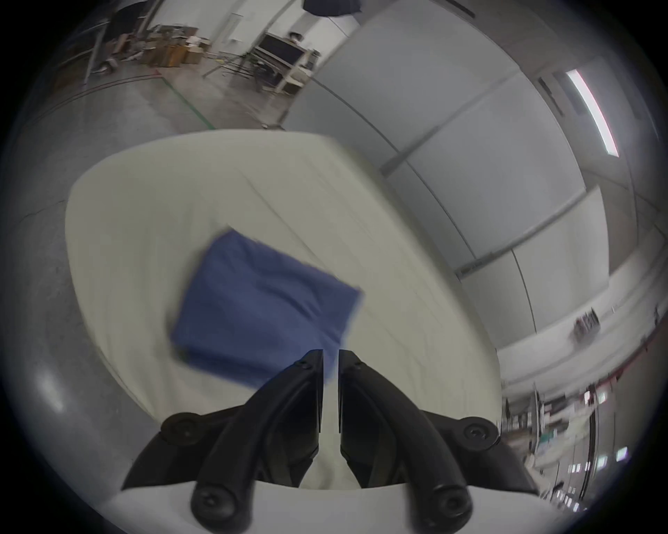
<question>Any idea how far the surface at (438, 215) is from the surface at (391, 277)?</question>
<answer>About 103.6 centimetres.</answer>
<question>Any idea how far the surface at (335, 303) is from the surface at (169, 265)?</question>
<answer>About 25.4 centimetres.</answer>
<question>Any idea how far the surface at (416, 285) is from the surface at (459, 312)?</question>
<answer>About 42.3 centimetres.</answer>
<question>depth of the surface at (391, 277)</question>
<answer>Looks like 49.9 centimetres.</answer>
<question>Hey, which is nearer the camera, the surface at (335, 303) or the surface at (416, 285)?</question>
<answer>That's the surface at (335, 303).</answer>
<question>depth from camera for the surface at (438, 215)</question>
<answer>Roughly 124.9 centimetres from the viewpoint.</answer>
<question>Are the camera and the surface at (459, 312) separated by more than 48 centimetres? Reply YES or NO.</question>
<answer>YES</answer>
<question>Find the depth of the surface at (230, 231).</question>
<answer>Looks like 25.9 centimetres.</answer>
